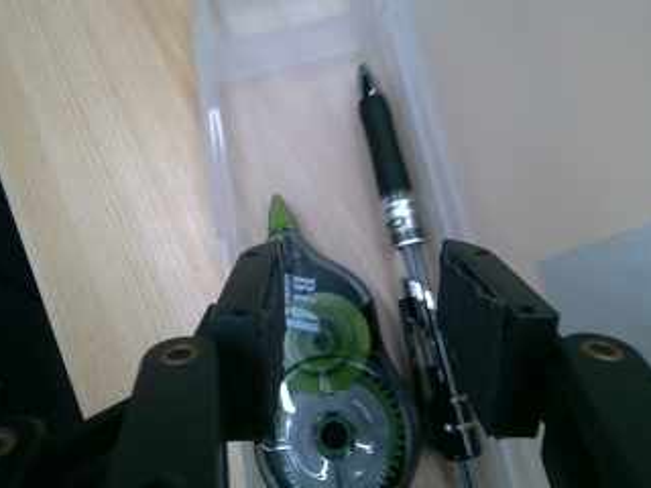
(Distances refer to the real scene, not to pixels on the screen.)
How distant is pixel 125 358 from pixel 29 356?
3.50 inches

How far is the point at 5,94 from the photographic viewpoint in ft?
0.619

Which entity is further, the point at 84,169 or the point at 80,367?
the point at 84,169

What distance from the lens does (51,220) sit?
0.562 ft

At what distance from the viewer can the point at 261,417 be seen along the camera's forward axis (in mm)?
74

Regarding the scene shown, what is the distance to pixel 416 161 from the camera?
0.163 meters

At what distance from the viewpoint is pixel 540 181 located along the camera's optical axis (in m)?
0.156

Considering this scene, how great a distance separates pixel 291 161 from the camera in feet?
0.550

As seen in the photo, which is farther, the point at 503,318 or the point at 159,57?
the point at 159,57

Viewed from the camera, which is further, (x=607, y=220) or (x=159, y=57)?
(x=159, y=57)

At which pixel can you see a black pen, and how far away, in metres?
[387, 153], 0.157 metres

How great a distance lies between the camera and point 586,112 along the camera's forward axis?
0.527ft

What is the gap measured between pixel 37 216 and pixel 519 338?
0.179 meters

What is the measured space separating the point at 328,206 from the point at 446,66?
0.239ft

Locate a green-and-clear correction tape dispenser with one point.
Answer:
[328, 346]

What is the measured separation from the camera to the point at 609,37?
168 millimetres

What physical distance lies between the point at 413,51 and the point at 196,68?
8.9 cm

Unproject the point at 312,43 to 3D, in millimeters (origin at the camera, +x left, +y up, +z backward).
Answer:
(5, 82, -180)

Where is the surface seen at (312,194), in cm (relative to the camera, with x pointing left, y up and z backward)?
(0.5, 1.8, -16.4)
